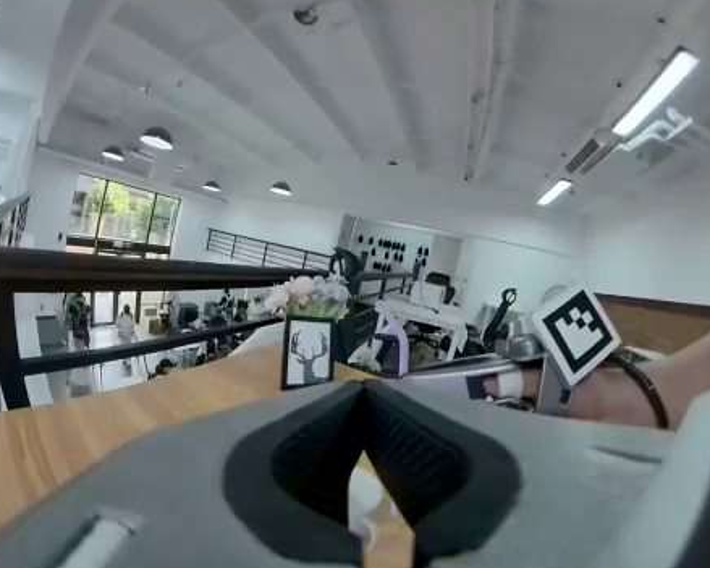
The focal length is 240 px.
Input: Would you say the spot at pixel [578, 382] or the spot at pixel [346, 141] is farther from the camera?
a. the spot at pixel [346, 141] b. the spot at pixel [578, 382]
Output: a.
Input: Estimate the camera's range to the spot at pixel [587, 225].
a. 623 centimeters b. 406 centimeters
Output: b.
Input: Tell which is farther away: the spot at pixel [178, 91] or the spot at pixel [440, 183].
a. the spot at pixel [440, 183] b. the spot at pixel [178, 91]
Output: a.
Input: What distance separates the spot at pixel [584, 180] from the camera?
a. 305 centimeters b. 652 centimeters c. 1396 centimeters
Output: a.
Input: Measure the straight-line distance from the spot at pixel [587, 225] to the spot at pixel [254, 120].
a. 1257 centimeters b. 771 centimeters
Output: b.
Input: What's the depth of the spot at pixel [254, 120] in this frame?
a. 440 centimeters b. 95 centimeters c. 205 centimeters
Output: a.
